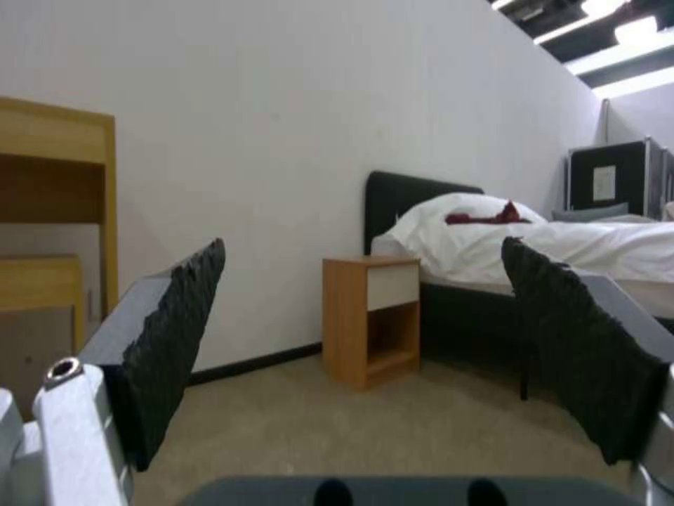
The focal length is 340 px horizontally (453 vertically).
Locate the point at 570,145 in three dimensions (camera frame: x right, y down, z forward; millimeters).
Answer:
(2797, -960, 4114)

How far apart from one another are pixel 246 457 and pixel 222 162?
96.7cm

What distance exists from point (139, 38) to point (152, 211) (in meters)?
0.513

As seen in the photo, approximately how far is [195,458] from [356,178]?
141.0 cm

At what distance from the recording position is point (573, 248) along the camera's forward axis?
1240mm

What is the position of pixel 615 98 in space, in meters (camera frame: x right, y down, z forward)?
(3.889, -1.613, 4.798)

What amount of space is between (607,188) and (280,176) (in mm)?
3749

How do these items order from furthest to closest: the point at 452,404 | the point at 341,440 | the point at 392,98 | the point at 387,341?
the point at 392,98
the point at 387,341
the point at 452,404
the point at 341,440

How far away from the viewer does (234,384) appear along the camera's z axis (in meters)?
1.531

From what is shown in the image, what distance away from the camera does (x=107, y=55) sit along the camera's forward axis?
1282 millimetres

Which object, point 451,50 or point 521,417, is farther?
point 451,50

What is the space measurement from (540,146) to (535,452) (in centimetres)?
321.0

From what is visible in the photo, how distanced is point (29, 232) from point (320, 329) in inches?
50.64

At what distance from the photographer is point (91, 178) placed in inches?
42.96

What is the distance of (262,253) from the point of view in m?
1.699

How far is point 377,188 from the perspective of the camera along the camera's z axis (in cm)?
211.5

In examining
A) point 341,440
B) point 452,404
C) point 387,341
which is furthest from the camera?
point 387,341

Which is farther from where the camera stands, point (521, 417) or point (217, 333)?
point (217, 333)

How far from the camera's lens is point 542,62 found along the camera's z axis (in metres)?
3.563

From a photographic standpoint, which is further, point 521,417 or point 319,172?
point 319,172

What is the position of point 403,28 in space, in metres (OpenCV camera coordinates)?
(0.427, -1.103, 2.249)

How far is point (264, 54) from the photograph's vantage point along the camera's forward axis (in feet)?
5.482

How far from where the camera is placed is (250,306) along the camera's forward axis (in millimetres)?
1666
